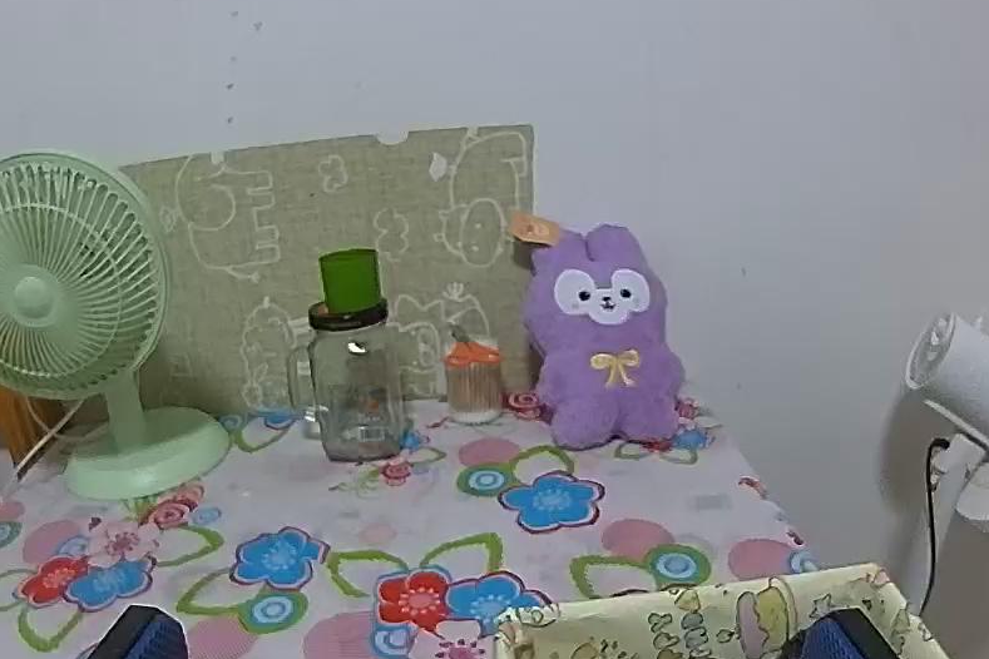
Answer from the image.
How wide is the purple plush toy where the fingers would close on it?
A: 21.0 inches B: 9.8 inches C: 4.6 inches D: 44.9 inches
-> C
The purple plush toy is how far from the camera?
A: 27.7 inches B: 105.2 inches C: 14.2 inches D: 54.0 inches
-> A
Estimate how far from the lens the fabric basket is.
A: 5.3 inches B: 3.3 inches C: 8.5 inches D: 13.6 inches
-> D
